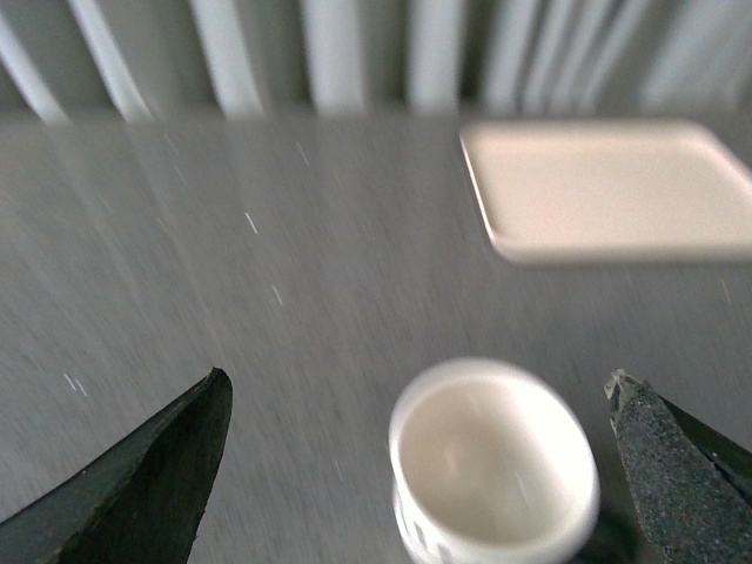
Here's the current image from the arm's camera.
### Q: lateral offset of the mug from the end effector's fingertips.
right: 2.6 in

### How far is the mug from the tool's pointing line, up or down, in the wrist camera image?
down: 6.8 in

